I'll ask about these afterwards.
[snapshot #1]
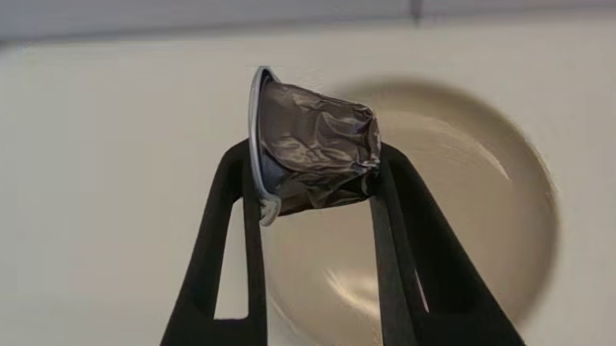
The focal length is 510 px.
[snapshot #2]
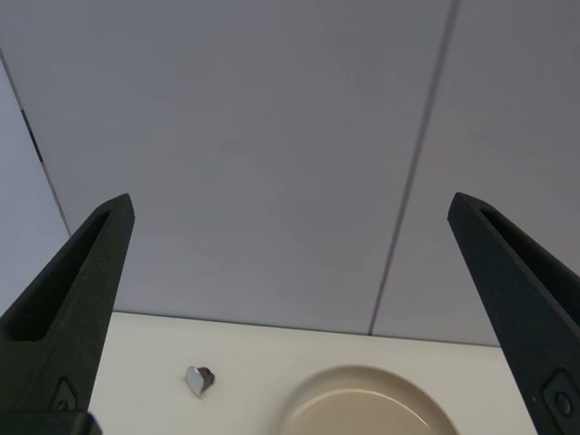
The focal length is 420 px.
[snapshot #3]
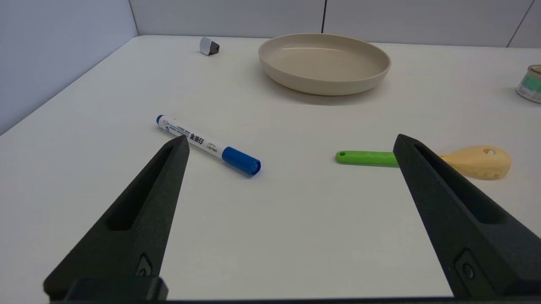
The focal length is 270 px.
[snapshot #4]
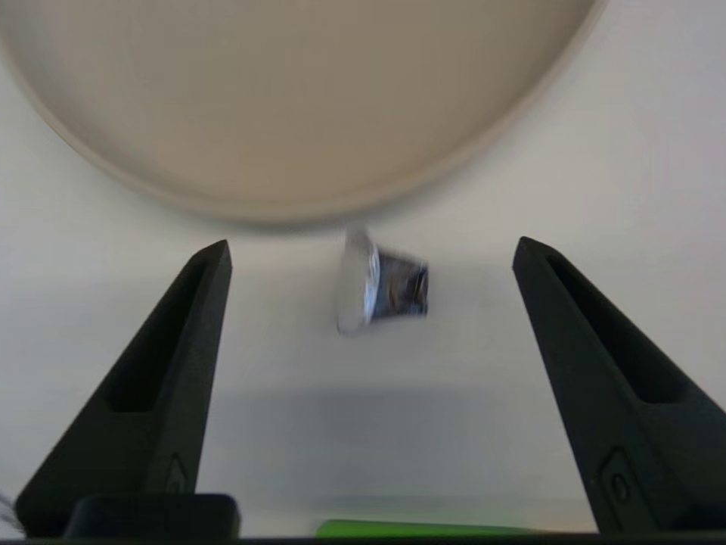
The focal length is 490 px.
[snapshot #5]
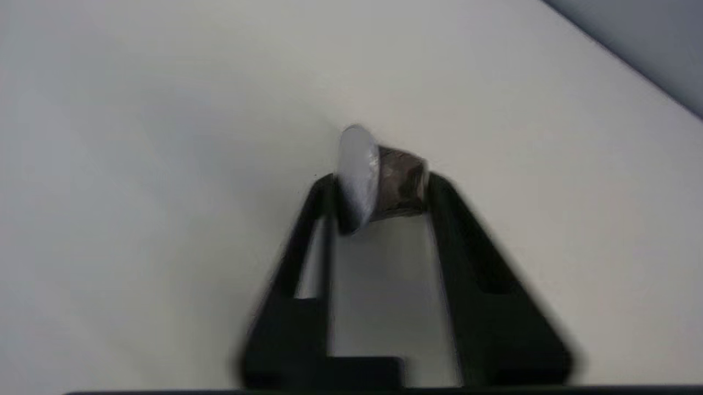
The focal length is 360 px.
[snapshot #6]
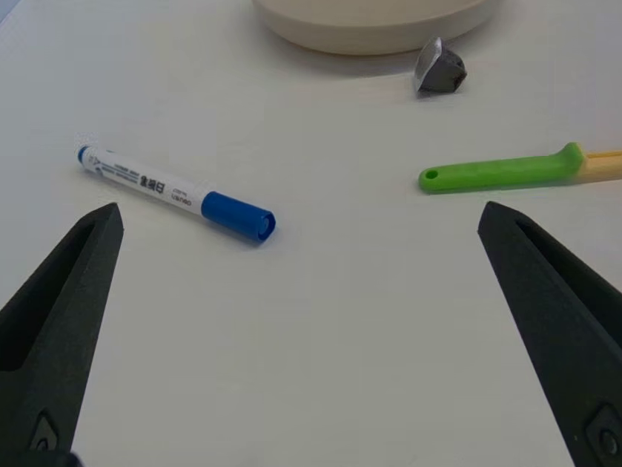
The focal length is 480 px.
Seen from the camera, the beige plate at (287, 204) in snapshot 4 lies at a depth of seven inches.
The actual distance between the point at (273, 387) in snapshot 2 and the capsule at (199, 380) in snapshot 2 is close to four inches.
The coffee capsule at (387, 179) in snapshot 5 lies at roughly four inches from the camera.
